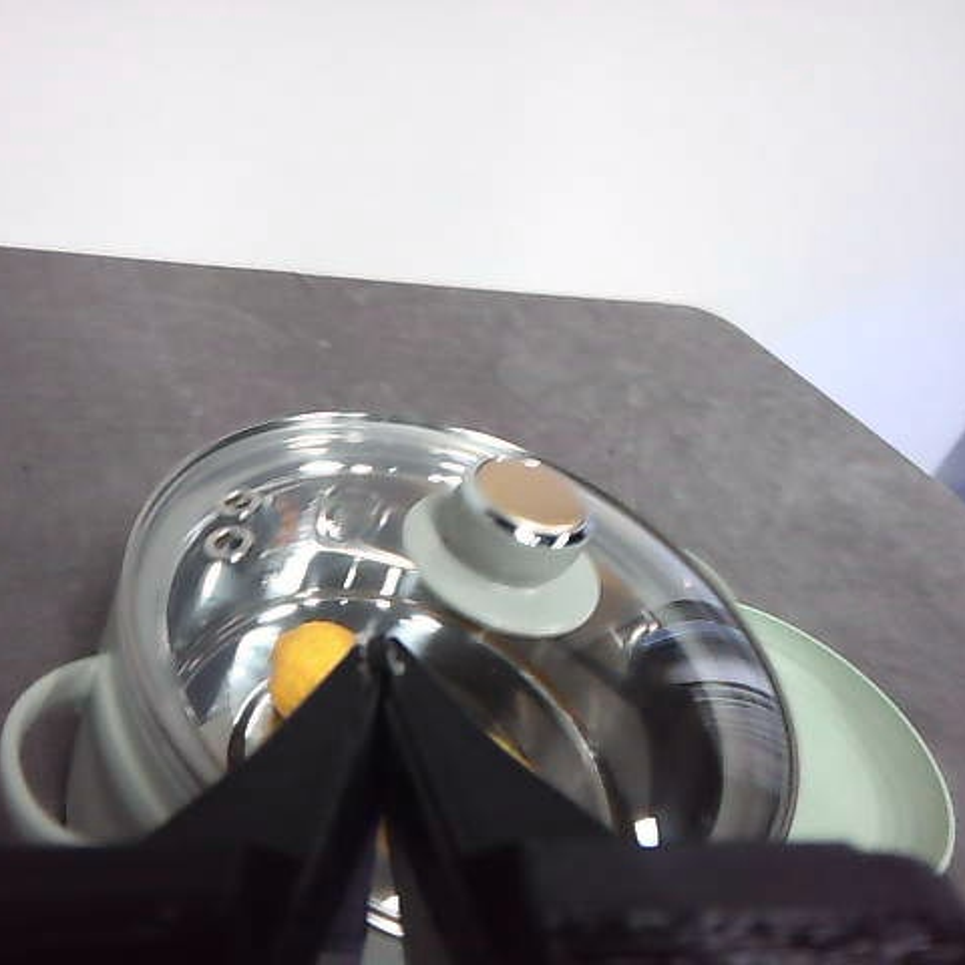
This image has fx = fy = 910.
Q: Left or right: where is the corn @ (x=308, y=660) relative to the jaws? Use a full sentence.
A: The corn @ (x=308, y=660) lies to the gripper's left.
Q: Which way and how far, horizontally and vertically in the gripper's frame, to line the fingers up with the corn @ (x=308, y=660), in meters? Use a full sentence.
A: The alignment correction needed for the corn @ (x=308, y=660) in the gripper's frame is 0.028 metres left and 0.123 metres down.
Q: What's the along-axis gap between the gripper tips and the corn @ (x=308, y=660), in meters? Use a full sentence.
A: Moving straight along its axis, the tool tip reaches the level of the corn @ (x=308, y=660) after 0.203 metres.
